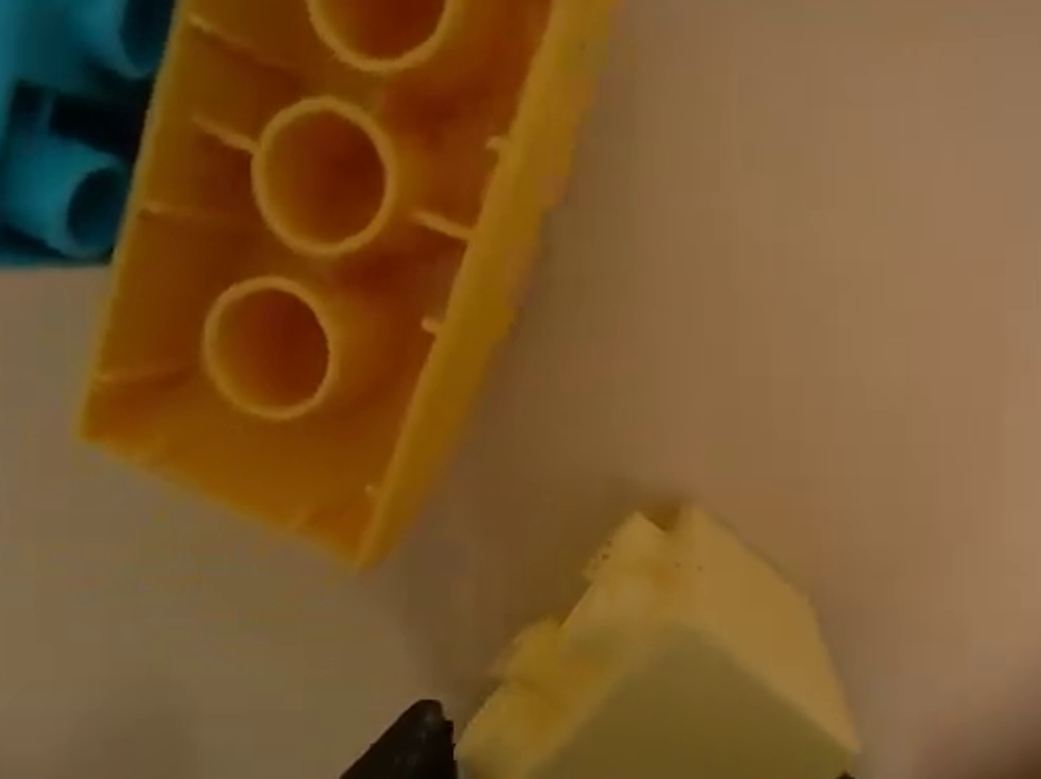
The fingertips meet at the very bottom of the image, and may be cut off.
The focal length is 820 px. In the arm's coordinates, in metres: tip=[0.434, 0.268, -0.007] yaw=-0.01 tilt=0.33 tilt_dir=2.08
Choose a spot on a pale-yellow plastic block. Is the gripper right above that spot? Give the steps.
Pale-yellow plastic block: at (665, 725)
Where the gripper would land: (592, 746)
Gap right in the picture ≈ 0.010 m
Gap up in the picture ≈ 0.016 m
Picture right, in the arm's axes = (cos(yaw), sin(yaw)) = (cos(-0.01), sin(-0.01)) = (1.000, -0.010)
Picture up, in the arm's axes = (-sin(yaw), cos(yaw)) = (0.010, 1.000)
Move = gap right × picture right + gap up × picture up = 0.010 × (1.000, -0.010) + 0.016 × (0.010, 1.000) = (0.010, 0.016) m
New position = tip + move = (0.434, 0.268) + (0.010, 0.016) = (0.444, 0.284) m
Distance to move = √(0.010² + 0.016²) = 0.019 m
Lined up (within 0.02 m)? 0.019 < 0.02, so yes
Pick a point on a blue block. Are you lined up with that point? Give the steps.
Blue block: at (59, 151)
Where the gripper would land: (592, 746)
Gap right in the picture ≈ -0.044 m
Gap up in the picture ≈ 0.064 m
Picture right, in the arm's axes = (cos(yaw), sin(yaw)) = (cos(-0.01), sin(-0.01)) = (1.000, -0.010)
Picture up, in the arm's axes = (-sin(yaw), cos(yaw)) = (0.010, 1.000)
Move = gap right × picture right + gap up × picture up = -0.044 × (1.000, -0.010) + 0.064 × (0.010, 1.000) = (-0.043, 0.064) m
New position = tip + move = (0.434, 0.268) + (-0.043, 0.064) = (0.391, 0.332) m
Distance to move = √((-0.043)² + 0.064²) = 0.077 m
Lined up (within 0.02 m)? 0.077 ≥ 0.02, so no
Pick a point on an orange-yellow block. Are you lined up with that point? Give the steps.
Orange-yellow block: at (218, 370)
Where the gripper would land: (592, 746)
Gap right in the picture ≈ -0.033 m
Gap up in the picture ≈ 0.045 m
Picture right, in the arm's axes = (cos(yaw), sin(yaw)) = (cos(-0.01), sin(-0.01)) = (1.000, -0.010)
Picture up, in the arm's axes = (-sin(yaw), cos(yaw)) = (0.010, 1.000)
Move = gap right × picture right + gap up × picture up = -0.033 × (1.000, -0.010) + 0.045 × (0.010, 1.000) = (-0.033, 0.045) m
New position = tip + move = (0.434, 0.268) + (-0.033, 0.045) = (0.401, 0.313) m
Distance to move = √((-0.033)² + 0.045²) = 0.056 m
Lined up (within 0.02 m)? 0.056 ≥ 0.02, so no
